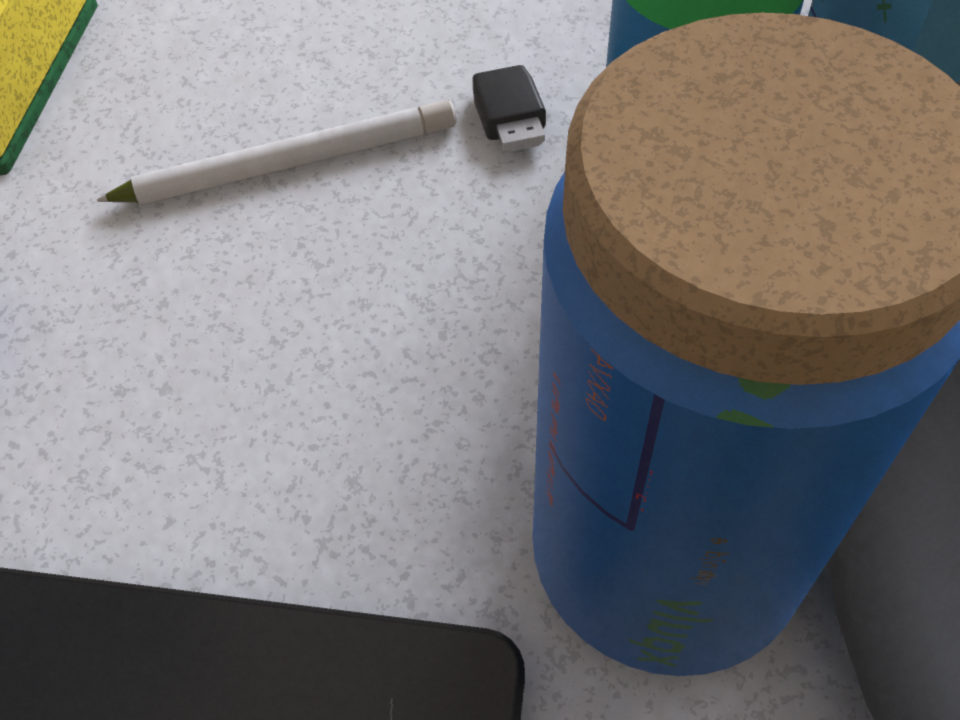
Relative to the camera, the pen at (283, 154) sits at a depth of 32.7 cm.
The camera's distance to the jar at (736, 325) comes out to 12.8 cm.
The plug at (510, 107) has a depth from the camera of 33.3 cm.
